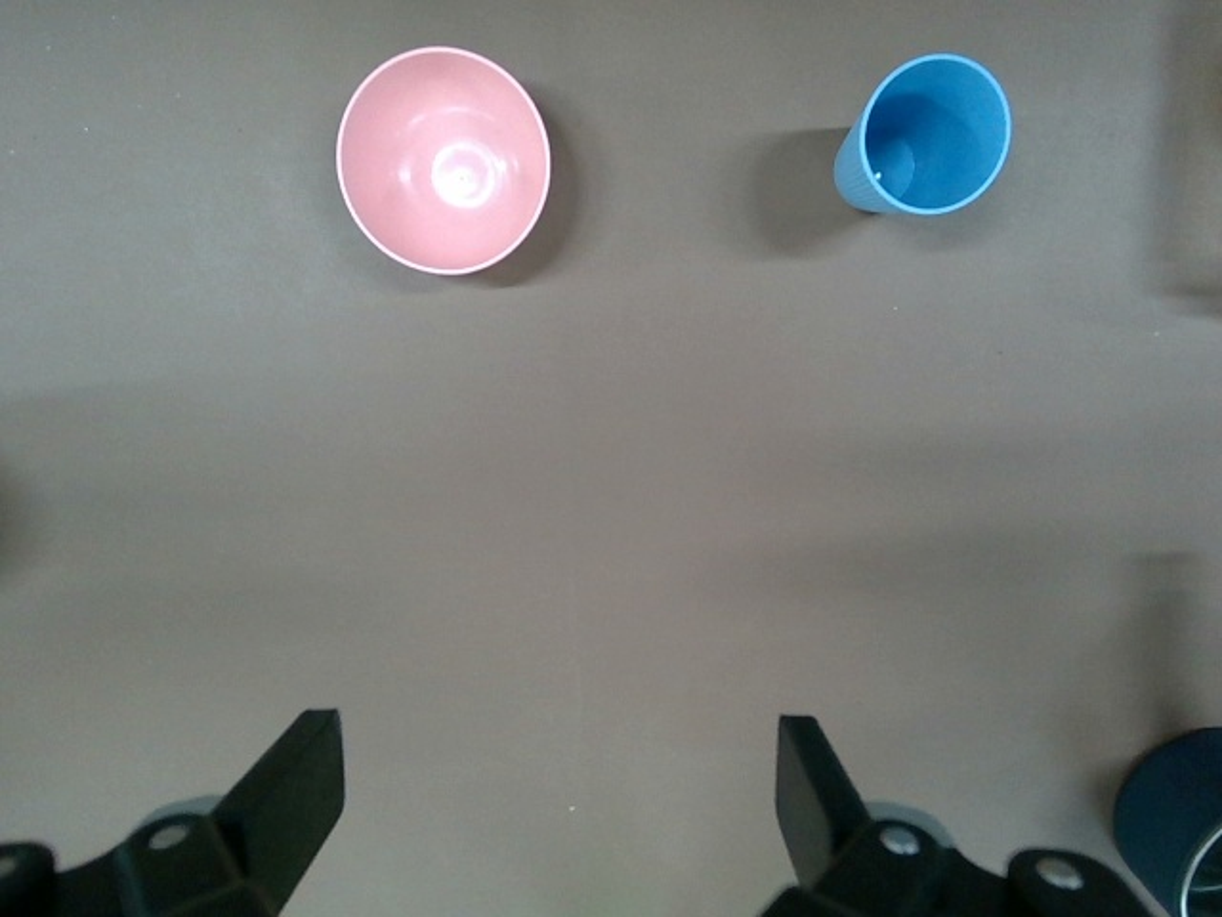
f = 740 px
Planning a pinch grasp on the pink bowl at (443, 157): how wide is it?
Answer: 13.4 centimetres
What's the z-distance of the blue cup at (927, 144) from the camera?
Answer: 47.9 centimetres
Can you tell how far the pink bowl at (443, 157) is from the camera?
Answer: 50.1 centimetres
